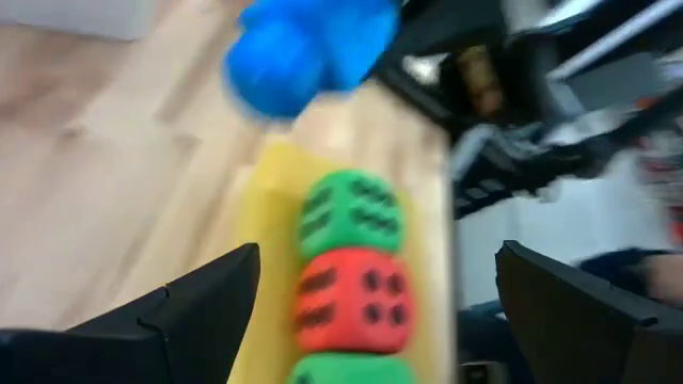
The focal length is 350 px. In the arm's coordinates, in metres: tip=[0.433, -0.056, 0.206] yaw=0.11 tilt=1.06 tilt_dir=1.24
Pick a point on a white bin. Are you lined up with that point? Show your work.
White bin: at (117, 19)
Going straight down, the gripper lands at: (186, 345)
Gap right in the image ≈ -0.129 m
Gap up in the image ≈ 0.255 m
Image right, in the arm's axes = (cos(yaw), sin(yaw)) = (cos(0.11), sin(0.11)) = (0.994, 0.110)
Image up, in the arm's axes = (-sin(yaw), cos(yaw)) = (-0.110, 0.994)
Move = gap right × image right + gap up × image up = -0.129 × (0.994, 0.110) + 0.255 × (-0.110, 0.994) = (-0.156, 0.239) m
Target = tip + move = (0.433, -0.056) + (-0.156, 0.239) = (0.277, 0.183) m
Length of the move = √((-0.156)² + 0.239²) = 0.285 m
Lined up (within 0.02 m)? 0.285 ≥ 0.02, so no
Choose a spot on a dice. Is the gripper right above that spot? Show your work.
Dice: at (352, 218)
Going straight down, the gripper lands at: (186, 345)
Gap right in the image ≈ 0.095 m
Gap up in the image ≈ 0.102 m
Image right, in the arm's axes = (cos(yaw), sin(yaw)) = (cos(0.11), sin(0.11)) = (0.994, 0.110)
Image up, in the arm's axes = (-sin(yaw), cos(yaw)) = (-0.110, 0.994)
Move = gap right × image right + gap up × image up = 0.095 × (0.994, 0.110) + 0.102 × (-0.110, 0.994) = (0.083, 0.112) m
Target = tip + move = (0.433, -0.056) + (0.083, 0.112) = (0.516, 0.056) m
Length of the move = √(0.083² + 0.112²) = 0.139 m
Lined up (within 0.02 m)? 0.139 ≥ 0.02, so no
